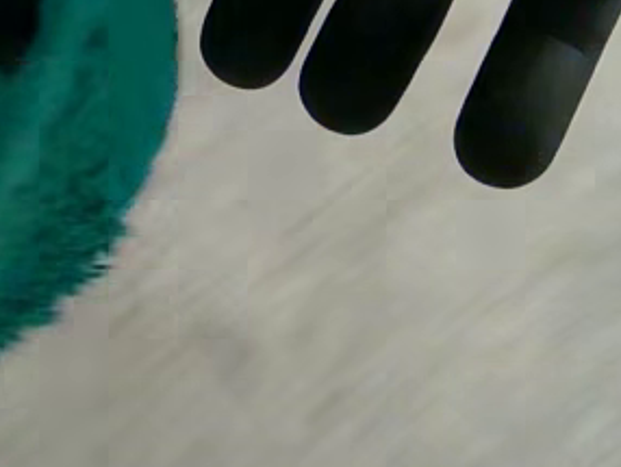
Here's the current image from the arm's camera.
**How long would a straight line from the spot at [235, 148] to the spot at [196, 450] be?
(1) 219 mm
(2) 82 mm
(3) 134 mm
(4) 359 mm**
1

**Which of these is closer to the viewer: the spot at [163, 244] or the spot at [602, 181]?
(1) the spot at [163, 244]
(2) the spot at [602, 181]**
1

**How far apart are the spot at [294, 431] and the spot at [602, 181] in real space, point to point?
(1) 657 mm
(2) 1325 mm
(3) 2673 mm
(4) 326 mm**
4

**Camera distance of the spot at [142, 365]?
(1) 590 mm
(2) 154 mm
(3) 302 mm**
1

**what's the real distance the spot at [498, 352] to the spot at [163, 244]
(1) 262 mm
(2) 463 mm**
1

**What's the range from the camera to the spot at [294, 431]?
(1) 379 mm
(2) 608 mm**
2

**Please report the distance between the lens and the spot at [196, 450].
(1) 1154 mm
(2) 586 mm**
2

